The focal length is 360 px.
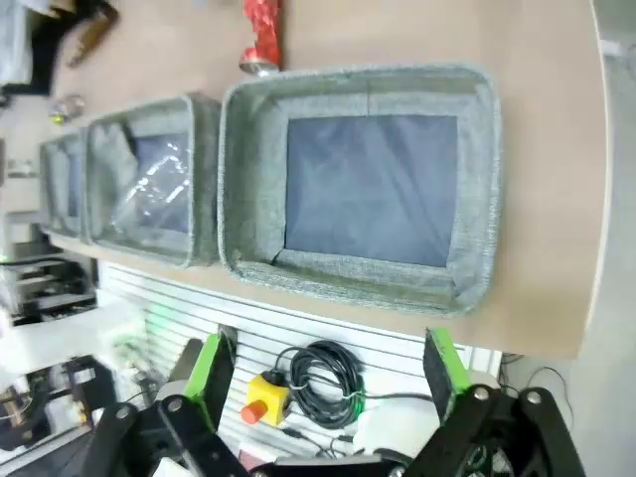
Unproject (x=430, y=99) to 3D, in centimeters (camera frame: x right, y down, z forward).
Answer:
(11.9, -15.4, 34.6)

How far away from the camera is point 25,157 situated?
167.1 centimetres

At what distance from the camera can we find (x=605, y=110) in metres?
0.270

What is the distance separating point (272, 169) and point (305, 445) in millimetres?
556

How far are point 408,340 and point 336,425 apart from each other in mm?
206

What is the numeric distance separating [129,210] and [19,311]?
1.934 meters

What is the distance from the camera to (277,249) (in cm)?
44.9

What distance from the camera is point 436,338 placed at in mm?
125

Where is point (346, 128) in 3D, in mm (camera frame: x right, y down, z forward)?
(32, -134, 395)

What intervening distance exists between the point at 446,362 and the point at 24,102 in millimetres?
2487

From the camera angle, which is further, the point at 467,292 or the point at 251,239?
the point at 251,239

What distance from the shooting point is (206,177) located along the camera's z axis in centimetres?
42.0

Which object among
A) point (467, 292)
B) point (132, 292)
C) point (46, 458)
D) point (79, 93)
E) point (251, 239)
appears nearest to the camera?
point (467, 292)

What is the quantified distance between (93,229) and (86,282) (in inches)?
84.08

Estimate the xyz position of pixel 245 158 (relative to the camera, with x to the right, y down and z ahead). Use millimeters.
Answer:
(-89, -107, 428)

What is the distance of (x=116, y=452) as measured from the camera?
7.0 centimetres

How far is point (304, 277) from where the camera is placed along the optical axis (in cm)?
38.4

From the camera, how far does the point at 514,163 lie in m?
0.328

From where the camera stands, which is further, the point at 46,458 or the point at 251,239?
the point at 46,458

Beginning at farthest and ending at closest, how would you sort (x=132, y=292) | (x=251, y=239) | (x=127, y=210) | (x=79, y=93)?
(x=132, y=292)
(x=79, y=93)
(x=127, y=210)
(x=251, y=239)

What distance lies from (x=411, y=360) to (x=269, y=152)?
379mm

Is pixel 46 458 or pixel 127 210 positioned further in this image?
pixel 46 458

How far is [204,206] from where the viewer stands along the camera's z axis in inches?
16.69
